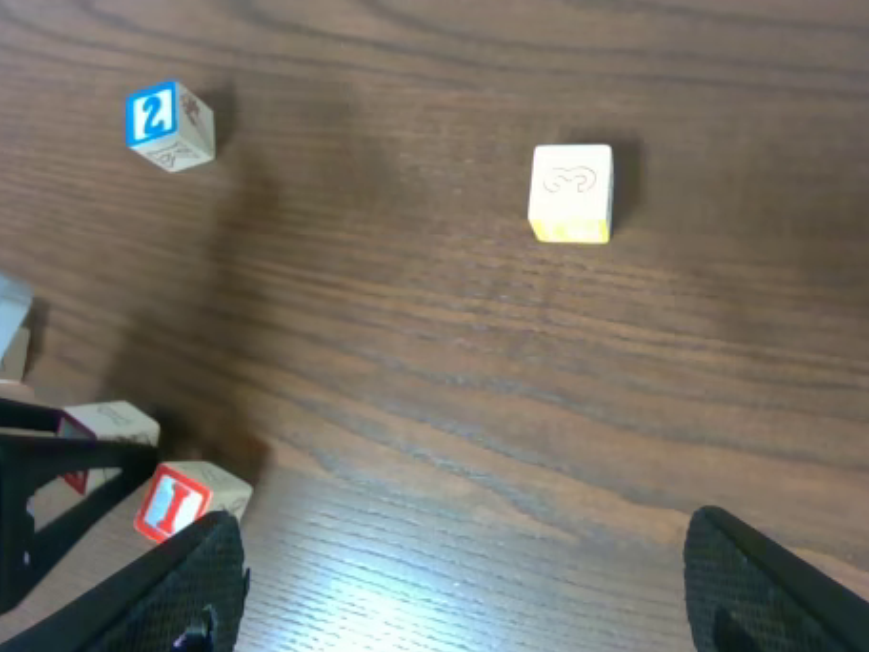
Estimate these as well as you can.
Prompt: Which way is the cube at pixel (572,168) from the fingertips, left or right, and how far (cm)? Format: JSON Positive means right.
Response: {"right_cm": 4.4}

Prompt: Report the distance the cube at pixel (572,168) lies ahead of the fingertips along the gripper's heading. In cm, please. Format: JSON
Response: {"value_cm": 17.0}

